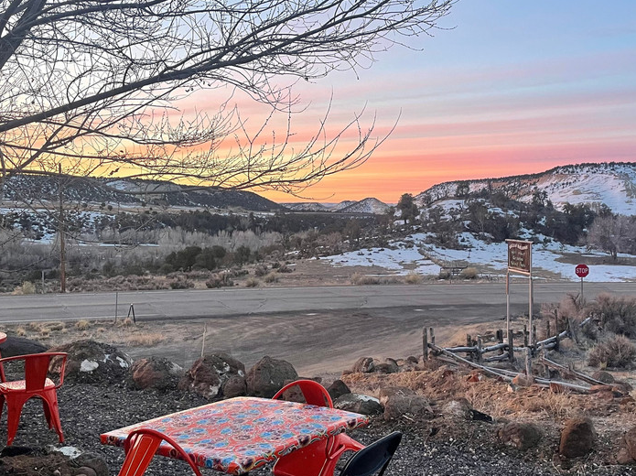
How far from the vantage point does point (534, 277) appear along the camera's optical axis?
37.9m

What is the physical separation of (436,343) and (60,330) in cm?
933

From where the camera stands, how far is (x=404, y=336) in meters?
19.0

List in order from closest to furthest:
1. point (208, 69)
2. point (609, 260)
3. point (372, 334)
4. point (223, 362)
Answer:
point (208, 69)
point (223, 362)
point (372, 334)
point (609, 260)

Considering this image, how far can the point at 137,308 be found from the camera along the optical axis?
22.4 meters

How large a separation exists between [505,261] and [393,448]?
154 ft

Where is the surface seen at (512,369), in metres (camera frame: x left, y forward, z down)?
(-4.30, 14.67, 2.92)

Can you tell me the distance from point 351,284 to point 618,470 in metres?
27.8

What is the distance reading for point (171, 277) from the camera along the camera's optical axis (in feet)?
112

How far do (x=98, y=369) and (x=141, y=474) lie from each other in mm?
5864

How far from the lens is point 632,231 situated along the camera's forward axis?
2211 inches

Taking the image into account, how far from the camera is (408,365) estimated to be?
1415 centimetres

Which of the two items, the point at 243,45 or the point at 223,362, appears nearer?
the point at 243,45

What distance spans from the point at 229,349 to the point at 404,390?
9.26 m

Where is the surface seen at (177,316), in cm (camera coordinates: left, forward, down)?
(416, 2086, 234)

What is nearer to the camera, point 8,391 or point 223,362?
point 8,391

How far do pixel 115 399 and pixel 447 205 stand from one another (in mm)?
65262

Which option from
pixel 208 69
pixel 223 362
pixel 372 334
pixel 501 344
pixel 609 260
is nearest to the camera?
pixel 208 69

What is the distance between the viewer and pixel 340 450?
382cm

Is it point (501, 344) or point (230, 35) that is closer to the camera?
point (230, 35)

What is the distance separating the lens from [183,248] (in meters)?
41.5

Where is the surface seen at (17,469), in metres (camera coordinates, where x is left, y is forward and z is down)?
(1.87, 4.48, 1.45)

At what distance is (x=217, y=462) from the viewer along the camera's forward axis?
9.41 ft
